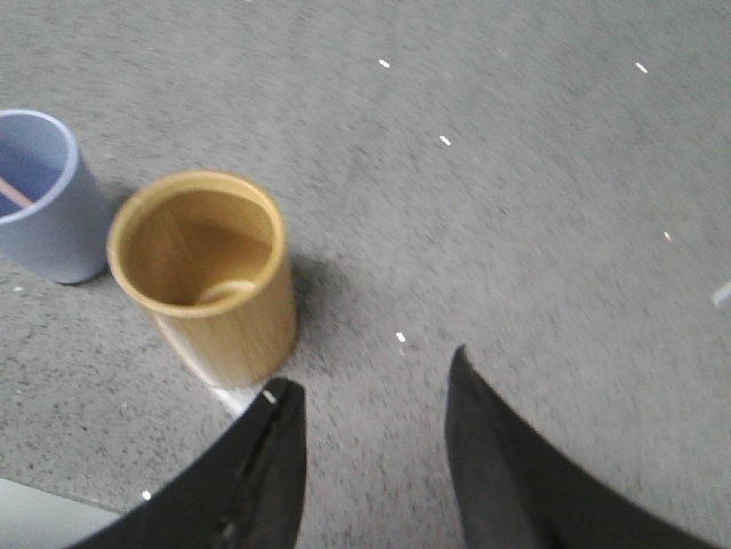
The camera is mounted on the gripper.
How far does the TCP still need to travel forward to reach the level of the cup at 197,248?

approximately 0.221 m

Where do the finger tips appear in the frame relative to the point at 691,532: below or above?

above

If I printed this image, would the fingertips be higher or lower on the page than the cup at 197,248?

lower

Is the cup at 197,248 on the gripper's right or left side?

left

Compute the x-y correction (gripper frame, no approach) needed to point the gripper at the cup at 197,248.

0.104 m to the left, 0.041 m down

